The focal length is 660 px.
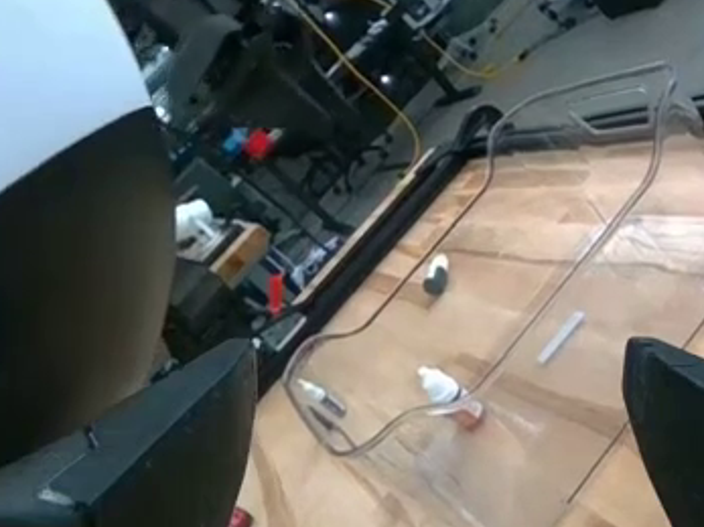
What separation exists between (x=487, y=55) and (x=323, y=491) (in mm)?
4697

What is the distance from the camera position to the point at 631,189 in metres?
0.475

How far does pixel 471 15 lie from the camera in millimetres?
4891

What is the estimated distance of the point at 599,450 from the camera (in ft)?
1.066

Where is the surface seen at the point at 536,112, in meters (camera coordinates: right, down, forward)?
(0.193, -0.157, 0.676)

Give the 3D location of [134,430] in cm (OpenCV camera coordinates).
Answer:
(-2.4, 1.8, 7.4)

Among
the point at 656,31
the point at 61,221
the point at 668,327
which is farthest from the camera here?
the point at 656,31

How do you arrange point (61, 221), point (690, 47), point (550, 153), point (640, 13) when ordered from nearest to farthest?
point (61, 221) < point (550, 153) < point (690, 47) < point (640, 13)

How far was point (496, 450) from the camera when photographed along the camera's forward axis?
0.386m

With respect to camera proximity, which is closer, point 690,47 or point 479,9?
point 690,47

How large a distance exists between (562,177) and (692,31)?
99.77 inches

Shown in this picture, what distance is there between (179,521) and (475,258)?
54.3cm

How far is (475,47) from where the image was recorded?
16.101ft

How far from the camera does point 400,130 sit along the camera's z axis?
193.34 inches

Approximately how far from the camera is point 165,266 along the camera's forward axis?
152mm

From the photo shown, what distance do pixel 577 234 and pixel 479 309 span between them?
0.096 metres

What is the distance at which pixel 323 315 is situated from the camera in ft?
2.569

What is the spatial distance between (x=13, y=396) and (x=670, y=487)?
112mm

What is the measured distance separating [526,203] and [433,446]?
263 millimetres

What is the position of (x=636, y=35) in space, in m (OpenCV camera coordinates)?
(1.364, -1.095, 3.075)

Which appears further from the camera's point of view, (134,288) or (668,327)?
(668,327)

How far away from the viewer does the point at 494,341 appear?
1.558ft

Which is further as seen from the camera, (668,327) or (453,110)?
(453,110)
